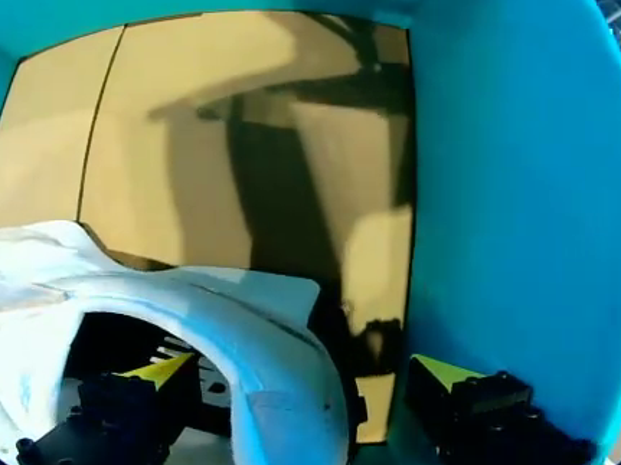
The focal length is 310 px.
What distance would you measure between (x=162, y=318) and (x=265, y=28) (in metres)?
0.19

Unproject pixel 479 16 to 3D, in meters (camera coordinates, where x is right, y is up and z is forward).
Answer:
(0.070, 0.090, 0.088)

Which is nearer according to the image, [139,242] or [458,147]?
[458,147]

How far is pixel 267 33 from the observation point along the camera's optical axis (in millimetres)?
168

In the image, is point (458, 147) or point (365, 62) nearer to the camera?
point (458, 147)

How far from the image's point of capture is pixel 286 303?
13.3 centimetres

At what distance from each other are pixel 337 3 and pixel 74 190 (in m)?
0.21

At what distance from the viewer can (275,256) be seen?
0.16m

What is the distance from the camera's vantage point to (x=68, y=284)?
71mm

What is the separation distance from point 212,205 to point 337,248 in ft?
0.24

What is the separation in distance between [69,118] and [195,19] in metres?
0.12

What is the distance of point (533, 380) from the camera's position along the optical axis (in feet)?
0.20

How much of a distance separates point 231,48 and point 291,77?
0.05 metres

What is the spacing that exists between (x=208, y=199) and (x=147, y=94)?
3.41 inches

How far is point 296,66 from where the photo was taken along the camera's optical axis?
168 mm

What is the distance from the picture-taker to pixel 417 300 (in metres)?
0.15

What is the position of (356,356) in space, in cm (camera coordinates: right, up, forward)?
(2.6, -6.9, 16.0)

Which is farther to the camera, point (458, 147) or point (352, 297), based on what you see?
point (352, 297)

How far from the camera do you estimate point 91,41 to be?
0.16 meters

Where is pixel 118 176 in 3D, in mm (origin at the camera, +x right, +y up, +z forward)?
(-118, 36, 159)

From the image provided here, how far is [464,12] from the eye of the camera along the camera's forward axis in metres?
0.10
